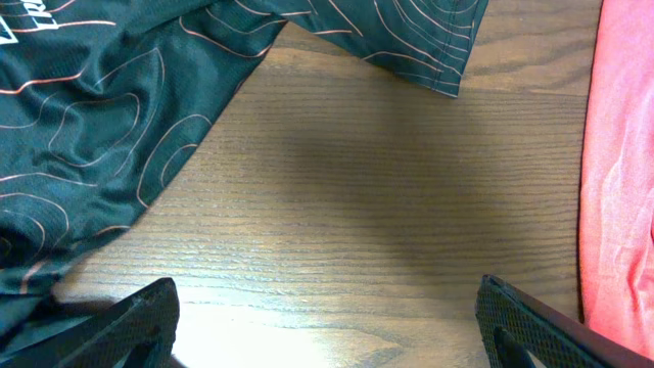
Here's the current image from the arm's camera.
Prompt: distance camera pixel [49, 279]
Response: 7.6 inches

Prompt: distance camera pixel [332, 288]
Response: 8.3 inches

Prompt: distance camera pixel [212, 189]
Response: 8.3 inches

Prompt: distance camera pixel [170, 205]
Response: 8.2 inches

Prompt: distance camera pixel [192, 283]
Response: 7.9 inches

Prompt: distance camera pixel [435, 76]
Response: 9.5 inches

Prompt: Can you tell how far pixel [168, 93] is from the camera?
Response: 8.6 inches

